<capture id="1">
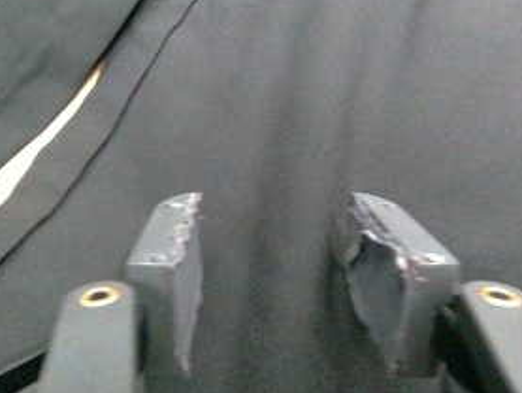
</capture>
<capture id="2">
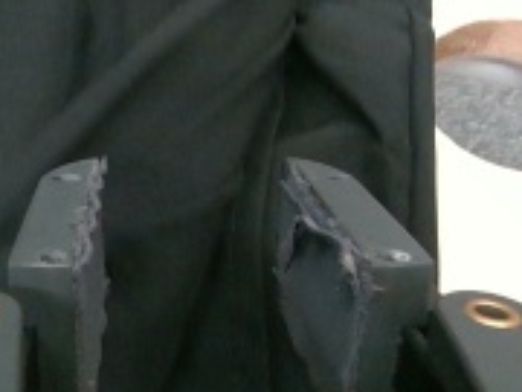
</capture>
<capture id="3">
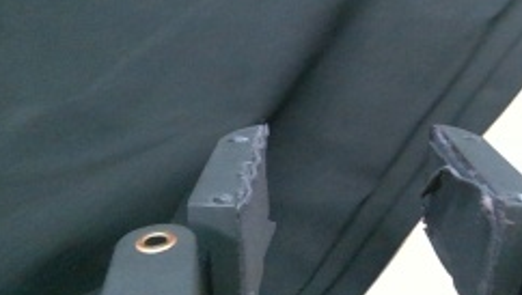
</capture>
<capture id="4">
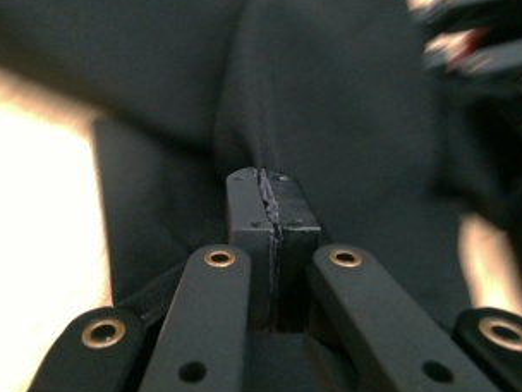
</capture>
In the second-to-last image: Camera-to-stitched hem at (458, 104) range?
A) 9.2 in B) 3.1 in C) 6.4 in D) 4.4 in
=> C
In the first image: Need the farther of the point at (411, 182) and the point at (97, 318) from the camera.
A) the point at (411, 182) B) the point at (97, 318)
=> A
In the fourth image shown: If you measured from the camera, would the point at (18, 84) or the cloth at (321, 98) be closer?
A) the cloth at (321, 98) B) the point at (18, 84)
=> B
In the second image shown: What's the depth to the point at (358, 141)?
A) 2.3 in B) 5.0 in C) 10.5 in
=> B
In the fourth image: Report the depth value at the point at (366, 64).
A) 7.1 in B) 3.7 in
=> A
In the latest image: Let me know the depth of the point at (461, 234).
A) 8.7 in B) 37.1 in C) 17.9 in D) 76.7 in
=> A
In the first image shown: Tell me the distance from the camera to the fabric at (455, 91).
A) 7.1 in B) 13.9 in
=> A
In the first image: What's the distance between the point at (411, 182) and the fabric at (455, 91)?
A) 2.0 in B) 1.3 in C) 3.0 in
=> A
